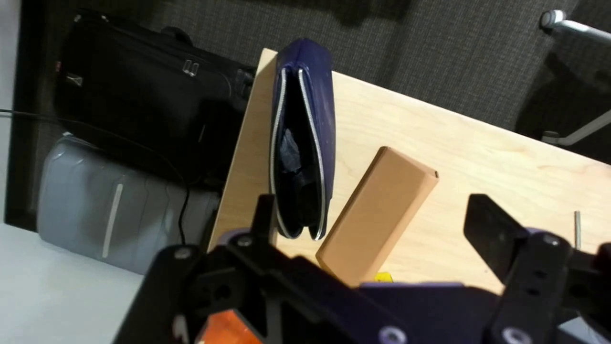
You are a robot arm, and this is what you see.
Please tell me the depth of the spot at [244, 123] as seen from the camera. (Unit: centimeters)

40.6 cm

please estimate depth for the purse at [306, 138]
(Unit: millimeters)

296 mm

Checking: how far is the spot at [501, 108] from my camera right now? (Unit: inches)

44.1 in

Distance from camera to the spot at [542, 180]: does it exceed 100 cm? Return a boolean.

False

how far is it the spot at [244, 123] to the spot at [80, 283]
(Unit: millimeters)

970 mm

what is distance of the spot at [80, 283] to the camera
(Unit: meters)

1.054 m

